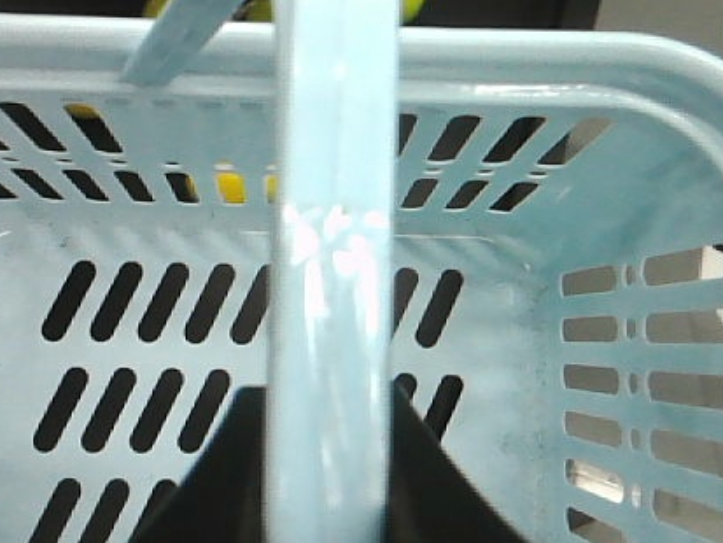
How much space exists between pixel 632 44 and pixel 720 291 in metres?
0.069

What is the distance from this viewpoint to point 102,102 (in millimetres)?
214

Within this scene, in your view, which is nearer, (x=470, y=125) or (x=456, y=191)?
(x=470, y=125)

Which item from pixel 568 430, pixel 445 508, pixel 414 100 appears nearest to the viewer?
pixel 445 508

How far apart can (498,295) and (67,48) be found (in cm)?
19.6

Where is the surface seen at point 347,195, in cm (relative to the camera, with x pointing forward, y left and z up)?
(9.4, 0.2, 0.8)

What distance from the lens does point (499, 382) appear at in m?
0.336

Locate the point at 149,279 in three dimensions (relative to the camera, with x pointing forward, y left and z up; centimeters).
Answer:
(33.6, 8.3, -0.3)

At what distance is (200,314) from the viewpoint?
0.343 metres

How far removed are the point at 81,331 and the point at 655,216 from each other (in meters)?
0.217

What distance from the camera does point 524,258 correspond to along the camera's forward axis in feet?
1.105

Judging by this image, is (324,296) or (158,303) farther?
(158,303)

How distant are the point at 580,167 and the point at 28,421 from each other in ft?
0.732

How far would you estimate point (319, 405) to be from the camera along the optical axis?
91 mm

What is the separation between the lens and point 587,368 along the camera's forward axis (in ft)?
1.013

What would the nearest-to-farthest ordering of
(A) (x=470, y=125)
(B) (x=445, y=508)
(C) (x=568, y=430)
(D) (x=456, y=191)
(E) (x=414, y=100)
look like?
(B) (x=445, y=508) < (E) (x=414, y=100) < (A) (x=470, y=125) < (D) (x=456, y=191) < (C) (x=568, y=430)

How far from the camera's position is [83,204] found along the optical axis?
0.309m

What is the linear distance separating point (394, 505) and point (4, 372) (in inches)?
10.90

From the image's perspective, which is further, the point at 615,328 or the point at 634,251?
the point at 615,328

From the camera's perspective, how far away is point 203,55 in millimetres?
198

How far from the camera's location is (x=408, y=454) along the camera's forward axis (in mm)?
97

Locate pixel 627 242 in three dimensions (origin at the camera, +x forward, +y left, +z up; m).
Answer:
(0.270, -0.081, 0.009)

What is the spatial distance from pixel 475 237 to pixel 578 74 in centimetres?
13.8
